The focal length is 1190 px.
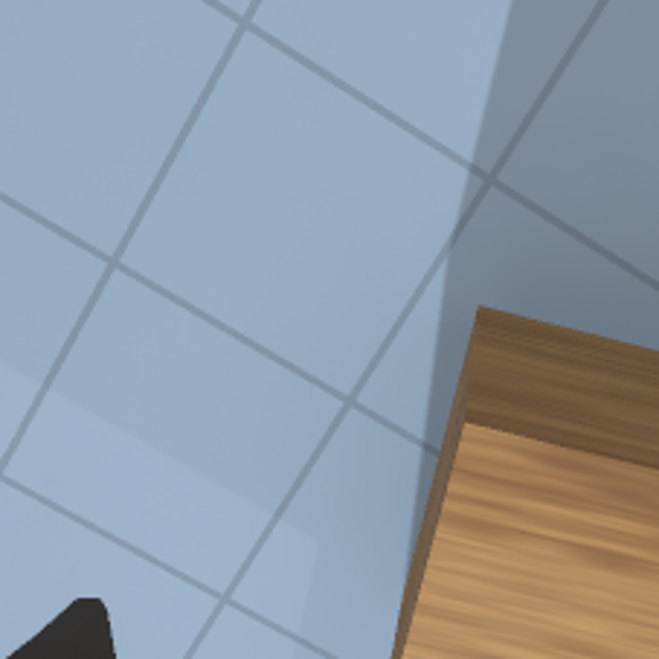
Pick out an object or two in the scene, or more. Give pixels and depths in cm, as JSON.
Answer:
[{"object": "block", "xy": [622, 599], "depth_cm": 14.5}]

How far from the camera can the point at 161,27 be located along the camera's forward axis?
0.189 meters

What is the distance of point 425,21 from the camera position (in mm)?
183

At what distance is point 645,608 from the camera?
0.145 m

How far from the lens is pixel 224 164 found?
0.194 m

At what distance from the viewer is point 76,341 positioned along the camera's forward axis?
206mm

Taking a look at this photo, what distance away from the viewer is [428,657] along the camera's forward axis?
151 millimetres
